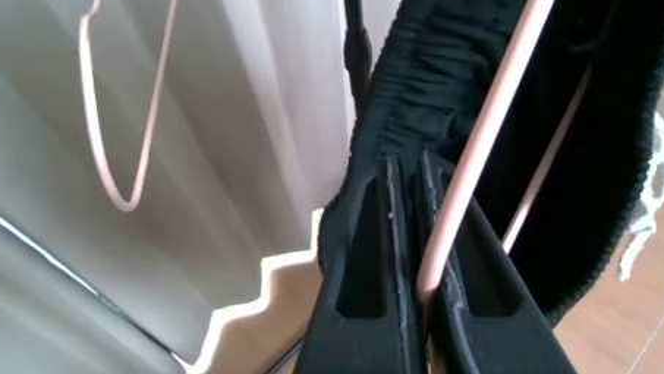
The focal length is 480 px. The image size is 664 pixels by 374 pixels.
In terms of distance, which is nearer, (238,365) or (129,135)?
(129,135)

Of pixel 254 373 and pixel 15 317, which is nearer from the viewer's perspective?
pixel 15 317

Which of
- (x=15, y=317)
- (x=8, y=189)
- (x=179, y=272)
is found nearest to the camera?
(x=8, y=189)

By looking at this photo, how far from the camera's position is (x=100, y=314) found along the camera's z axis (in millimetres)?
864

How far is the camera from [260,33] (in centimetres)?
80.6

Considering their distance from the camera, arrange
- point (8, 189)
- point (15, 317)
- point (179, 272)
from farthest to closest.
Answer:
point (179, 272), point (15, 317), point (8, 189)

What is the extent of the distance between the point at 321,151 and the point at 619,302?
0.838 m

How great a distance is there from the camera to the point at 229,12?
731 millimetres

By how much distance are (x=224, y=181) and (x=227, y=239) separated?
140mm

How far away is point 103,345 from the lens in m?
0.953

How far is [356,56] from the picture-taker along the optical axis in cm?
56.5

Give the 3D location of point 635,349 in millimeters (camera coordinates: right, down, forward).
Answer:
(721, 387, 1068)

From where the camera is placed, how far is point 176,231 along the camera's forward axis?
94.2 cm

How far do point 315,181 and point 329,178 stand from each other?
0.130ft

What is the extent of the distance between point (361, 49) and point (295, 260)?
0.854m

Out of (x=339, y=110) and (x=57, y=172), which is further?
(x=339, y=110)

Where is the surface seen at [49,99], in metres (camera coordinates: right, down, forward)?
(-0.361, -0.113, 0.644)

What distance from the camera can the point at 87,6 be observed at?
0.609 metres

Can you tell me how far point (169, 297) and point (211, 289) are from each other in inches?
5.20

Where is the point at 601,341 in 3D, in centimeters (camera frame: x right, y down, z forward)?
(65.2, 37.2, 109.5)

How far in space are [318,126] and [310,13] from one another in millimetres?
279

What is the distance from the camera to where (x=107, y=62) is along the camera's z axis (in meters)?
0.661

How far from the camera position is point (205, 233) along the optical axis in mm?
988
